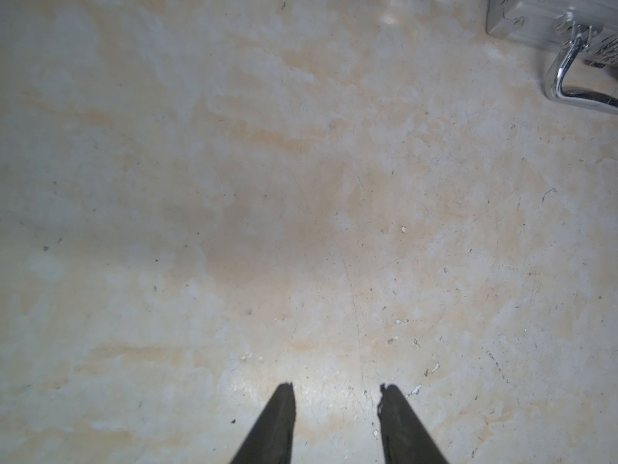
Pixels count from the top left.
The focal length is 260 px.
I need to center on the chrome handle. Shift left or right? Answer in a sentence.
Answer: To center on the chrome handle, the arm must translate right.
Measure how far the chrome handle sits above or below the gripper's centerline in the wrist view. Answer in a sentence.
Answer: Viewed through the wrist-mounted camera, the chrome handle is displaced vertically from the gripper's boresight by 8.8 cm up.
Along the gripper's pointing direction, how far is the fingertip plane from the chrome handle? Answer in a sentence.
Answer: In the pointing direction, the distance still to close between the jaws and the chrome handle is 16.8 cm.
